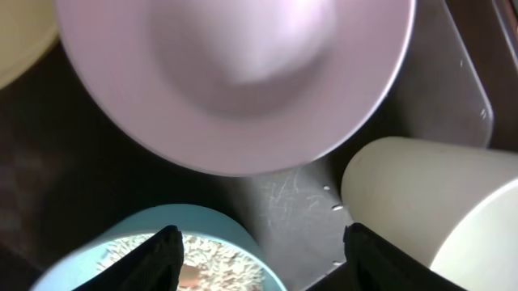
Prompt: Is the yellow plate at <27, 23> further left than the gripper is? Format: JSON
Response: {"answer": true}

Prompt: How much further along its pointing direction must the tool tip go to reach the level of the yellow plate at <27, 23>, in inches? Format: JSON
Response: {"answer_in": 2.3}

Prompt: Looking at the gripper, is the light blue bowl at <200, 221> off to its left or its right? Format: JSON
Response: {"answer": "left"}

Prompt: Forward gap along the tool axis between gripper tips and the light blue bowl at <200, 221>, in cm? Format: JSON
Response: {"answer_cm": 2.6}

